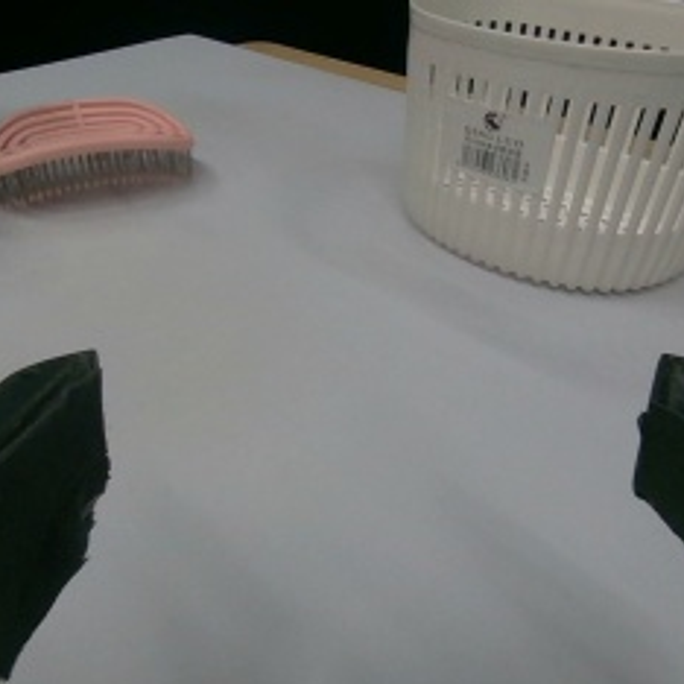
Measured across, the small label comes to 0.025 meters.
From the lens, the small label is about 0.256 meters away.
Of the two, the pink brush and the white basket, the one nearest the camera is the white basket.
